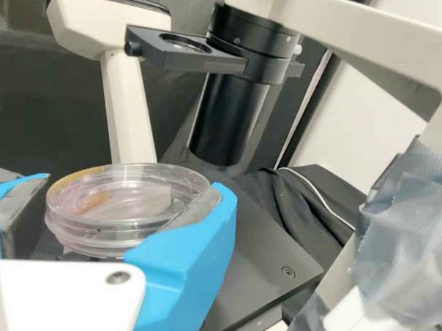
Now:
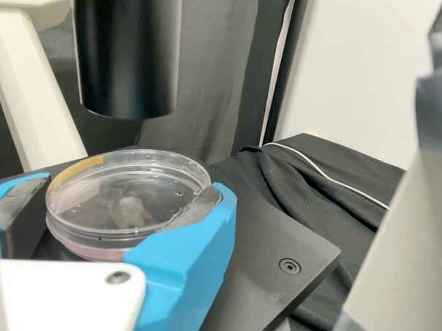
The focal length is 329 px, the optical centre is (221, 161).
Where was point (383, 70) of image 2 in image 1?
[397, 127]
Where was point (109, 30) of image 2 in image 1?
[220, 119]
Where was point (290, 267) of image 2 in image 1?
[288, 273]
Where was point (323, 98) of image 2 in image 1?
[340, 138]
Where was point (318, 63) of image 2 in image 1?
[343, 108]
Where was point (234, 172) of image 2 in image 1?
[250, 188]
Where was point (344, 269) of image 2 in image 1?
hidden
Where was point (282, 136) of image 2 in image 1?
[296, 163]
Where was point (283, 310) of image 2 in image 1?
[280, 297]
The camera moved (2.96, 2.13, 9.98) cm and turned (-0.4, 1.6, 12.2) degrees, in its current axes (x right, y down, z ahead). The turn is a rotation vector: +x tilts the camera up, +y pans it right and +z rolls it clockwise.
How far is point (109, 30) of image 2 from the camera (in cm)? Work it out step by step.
Same point in image 1: (220, 119)
Lens distortion: small
With the camera's turn undone = (220, 119) rotated by (0.4, -1.6, -12.2) degrees = (202, 119)
Disparity in x = 202 - 109 = 93 px
Pixels from centre = 202 - 221 = -19 px
Depth = (focal length * move right - pixels from centre * move ahead) / disparity = (329 * 2.96 - (-19) * 9.98) / 93 = (973.84 - (-189.62)) / 93 = 1163.46 / 93 = 12.5 cm
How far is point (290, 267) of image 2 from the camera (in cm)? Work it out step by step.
Same point in image 1: (288, 273)
Lens distortion: small
With the camera's turn undone = (288, 273) rotated by (0.4, -1.6, -12.2) degrees = (300, 254)
Disparity in y = 254 - 267 = -13 px
Pixels from centre = 254 - 161 = 93 px
Depth = (focal length * move down - pixels from centre * move ahead) / disparity = (329 * 2.13 - 93 * 9.98) / (-13) = (700.77 - 928.14) / (-13) = -227.37 / (-13) = 17.5 cm
